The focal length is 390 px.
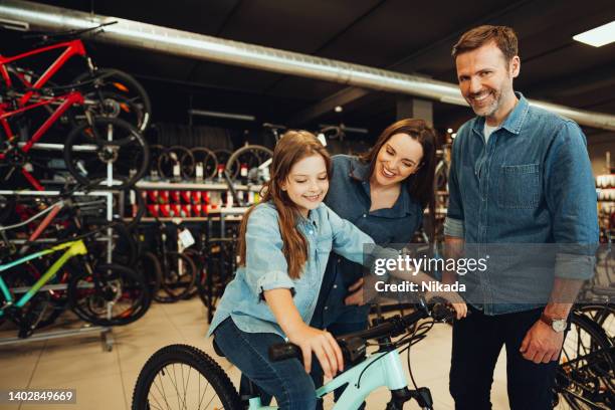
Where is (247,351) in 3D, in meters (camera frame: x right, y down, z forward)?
(-0.18, 0.44, 1.17)

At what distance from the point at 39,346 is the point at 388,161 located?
3.64 m

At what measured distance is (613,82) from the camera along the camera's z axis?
20.5ft

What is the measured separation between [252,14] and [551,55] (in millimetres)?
4434

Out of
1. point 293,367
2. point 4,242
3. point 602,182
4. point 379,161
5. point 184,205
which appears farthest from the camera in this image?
point 602,182

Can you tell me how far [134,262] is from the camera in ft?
13.0

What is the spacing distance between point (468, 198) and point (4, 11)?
13.6ft

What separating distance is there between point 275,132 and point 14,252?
3.03 m

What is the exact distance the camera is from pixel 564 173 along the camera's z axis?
3.45ft

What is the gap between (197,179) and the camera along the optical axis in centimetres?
660

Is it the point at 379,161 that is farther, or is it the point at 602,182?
the point at 602,182

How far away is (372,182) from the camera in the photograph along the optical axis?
5.15ft

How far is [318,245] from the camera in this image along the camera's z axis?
1.25m

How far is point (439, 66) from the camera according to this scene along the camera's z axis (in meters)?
5.79

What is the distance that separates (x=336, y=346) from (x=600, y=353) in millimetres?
1855

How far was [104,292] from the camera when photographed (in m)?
3.42

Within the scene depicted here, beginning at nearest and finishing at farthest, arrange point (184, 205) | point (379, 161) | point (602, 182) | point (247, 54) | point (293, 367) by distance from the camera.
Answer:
1. point (293, 367)
2. point (379, 161)
3. point (247, 54)
4. point (184, 205)
5. point (602, 182)

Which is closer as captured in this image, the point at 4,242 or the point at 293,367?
the point at 293,367

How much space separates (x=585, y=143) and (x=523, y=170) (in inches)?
6.7

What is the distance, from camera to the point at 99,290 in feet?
11.1

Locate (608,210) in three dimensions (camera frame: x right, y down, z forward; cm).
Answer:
(671, 12, 864)

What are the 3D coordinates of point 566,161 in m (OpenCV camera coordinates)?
(0.70, -0.12, 1.05)

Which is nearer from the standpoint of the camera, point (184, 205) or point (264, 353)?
point (264, 353)
